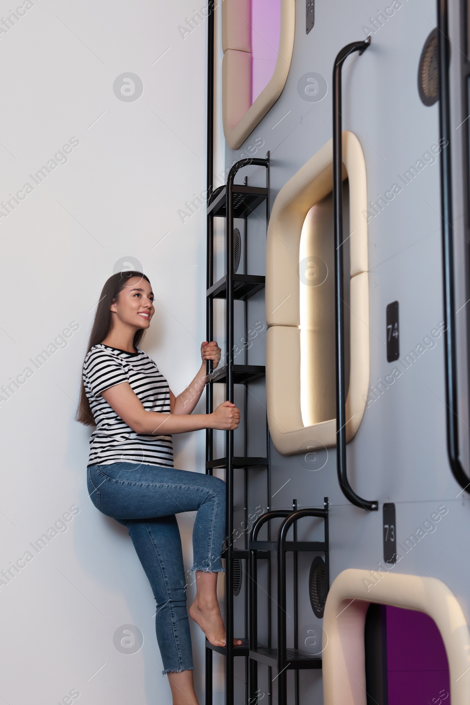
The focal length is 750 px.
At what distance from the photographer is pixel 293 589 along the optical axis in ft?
8.06

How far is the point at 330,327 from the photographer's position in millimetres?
2636

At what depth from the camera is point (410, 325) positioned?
1813 millimetres

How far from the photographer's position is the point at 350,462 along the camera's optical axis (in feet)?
6.80

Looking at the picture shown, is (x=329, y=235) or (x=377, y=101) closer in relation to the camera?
(x=377, y=101)

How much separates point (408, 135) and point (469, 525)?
3.14 ft

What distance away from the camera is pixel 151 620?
2974 mm

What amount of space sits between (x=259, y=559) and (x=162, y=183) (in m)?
1.68

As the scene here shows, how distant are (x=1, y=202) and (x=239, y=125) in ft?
3.48

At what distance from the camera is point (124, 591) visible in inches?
117

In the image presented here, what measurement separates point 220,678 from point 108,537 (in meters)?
0.73

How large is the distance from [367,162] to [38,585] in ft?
6.52

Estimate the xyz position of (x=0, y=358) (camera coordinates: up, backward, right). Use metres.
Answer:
(-0.03, -2.99, -0.94)

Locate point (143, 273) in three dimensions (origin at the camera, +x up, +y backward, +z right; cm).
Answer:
(33, -312, -38)

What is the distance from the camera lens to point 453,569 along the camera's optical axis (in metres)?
1.56

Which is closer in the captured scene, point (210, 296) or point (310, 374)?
point (310, 374)

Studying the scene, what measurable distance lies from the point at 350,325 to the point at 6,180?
5.62 feet

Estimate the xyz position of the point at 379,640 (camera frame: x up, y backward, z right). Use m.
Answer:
(-0.78, -2.01, 0.39)

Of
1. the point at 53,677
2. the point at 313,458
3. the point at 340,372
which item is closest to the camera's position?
the point at 340,372

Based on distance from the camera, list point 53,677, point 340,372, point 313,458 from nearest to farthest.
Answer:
point 340,372 < point 313,458 < point 53,677

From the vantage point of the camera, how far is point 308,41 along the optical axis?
2608mm

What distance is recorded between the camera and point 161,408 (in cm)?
284

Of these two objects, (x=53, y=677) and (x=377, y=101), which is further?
(x=53, y=677)
